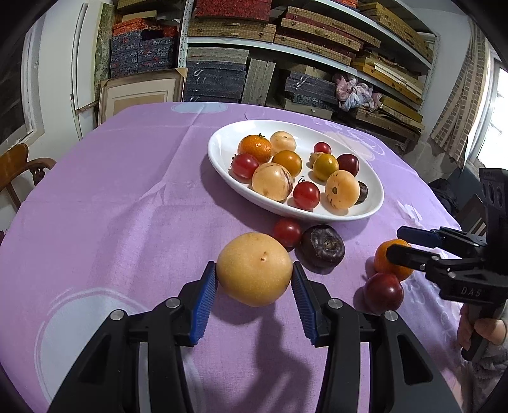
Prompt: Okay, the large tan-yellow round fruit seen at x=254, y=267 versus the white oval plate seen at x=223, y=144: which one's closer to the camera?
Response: The large tan-yellow round fruit

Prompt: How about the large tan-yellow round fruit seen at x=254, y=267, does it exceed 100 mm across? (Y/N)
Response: N

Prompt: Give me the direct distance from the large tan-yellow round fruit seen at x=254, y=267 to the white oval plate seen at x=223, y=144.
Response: 21.2 cm

